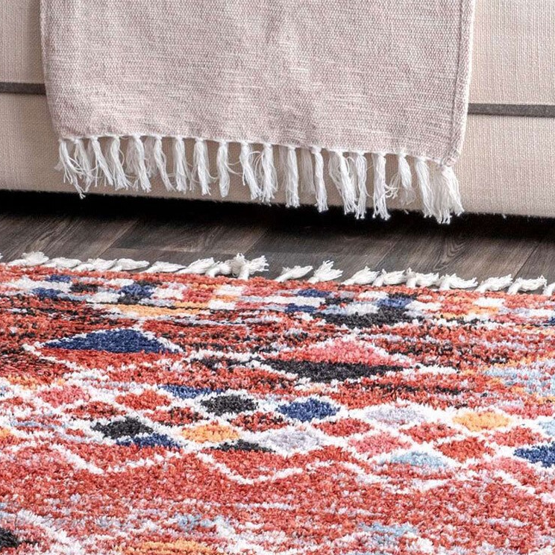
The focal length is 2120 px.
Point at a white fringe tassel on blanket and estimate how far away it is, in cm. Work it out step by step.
Position in the image: (262, 171)
Endpoints: (62, 157), (459, 189)
Size in pixels = √((459 - 62)² + (189 - 157)²) = 398 px
Real size ≈ 60.0 cm
Depth = focal length × real size / size in pixels = 2120 × 60.0 / 398 = 319.6 cm
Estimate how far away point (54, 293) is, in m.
2.92
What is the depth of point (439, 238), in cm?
326.8
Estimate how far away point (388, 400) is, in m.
2.45
